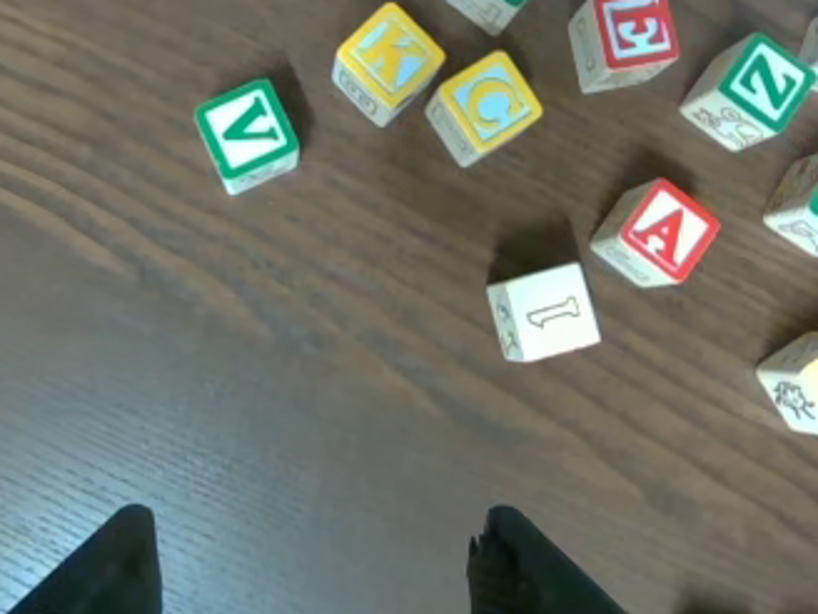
For a robot that picked up the red-lettered block at 657,233, which way would it carry it to reach the yellow-faced cube at 390,56, left or right in the frame? -> Left
Vertical direction only, in the image: which way is the red-lettered block at 657,233 from the yellow-faced cube at 390,56, up or down? -> Down
